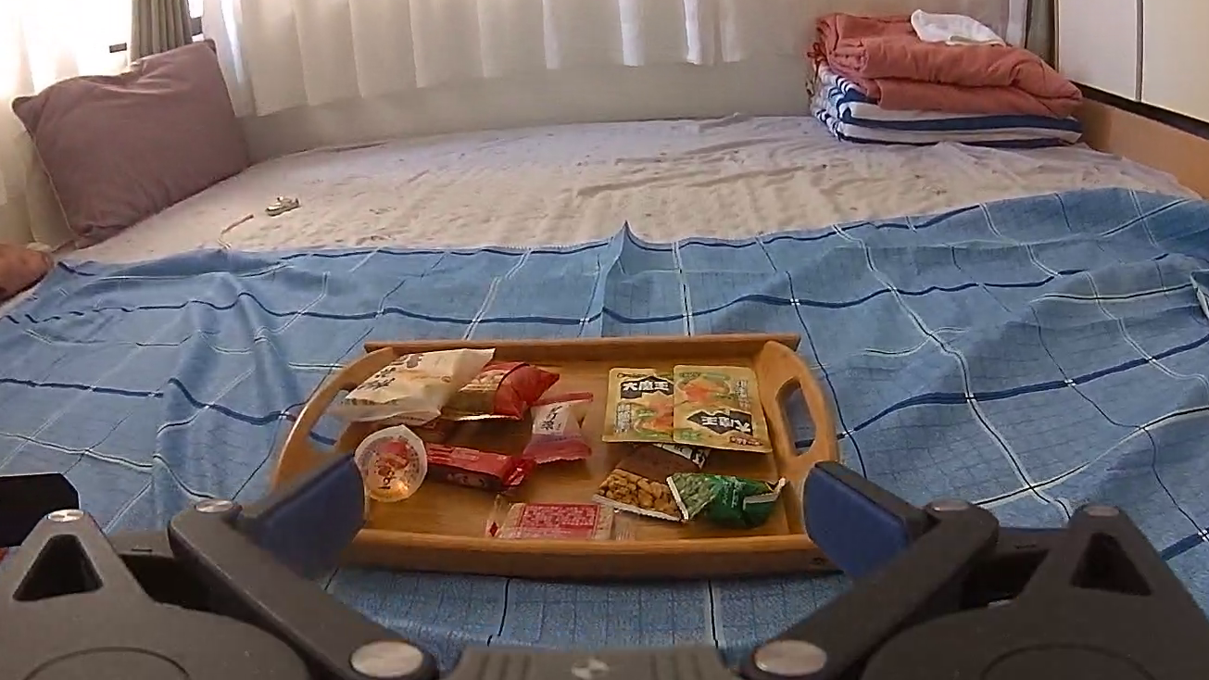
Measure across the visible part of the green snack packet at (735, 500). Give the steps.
True size ≈ 6.0 cm
Edge pixels: (671, 496), (775, 504)
Size in pixels = √((775 − 671)² + (504 − 496)²) = 104 px
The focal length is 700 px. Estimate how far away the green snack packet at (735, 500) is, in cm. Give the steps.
Depth = focal length × true size / size in pixels = 700 × 6.0 / 104 = 40.4 cm
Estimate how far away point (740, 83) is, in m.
1.61
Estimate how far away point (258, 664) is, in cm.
5.1
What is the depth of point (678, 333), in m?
0.61
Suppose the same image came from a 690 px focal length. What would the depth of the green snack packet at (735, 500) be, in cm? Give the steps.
Depth = focal length × true size / size in pixels = 690 × 6.0 / 104 = 39.8 cm
